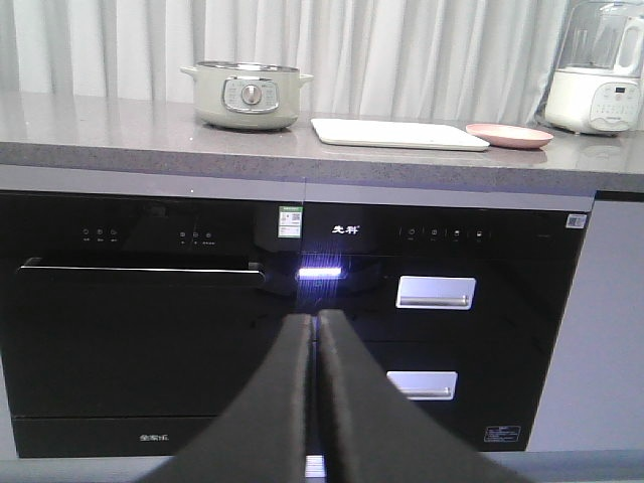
Input: Please tell me whether the surface at (569, 367) or the surface at (199, 194) is farther from the camera. Tell me briefly.
Output: It's the surface at (569, 367).
Input: Quick one: the surface at (496, 424) or the surface at (87, 209), which is farther out from the camera? Tell me briefly.
Output: The surface at (496, 424).
Input: What distance is the surface at (373, 235) from the camera at? Tell me briefly.
Output: Estimated at 99.2cm.
Input: which is deeper the surface at (519, 455) or the surface at (440, 41)
Tell me briefly.
Output: I think the surface at (440, 41).
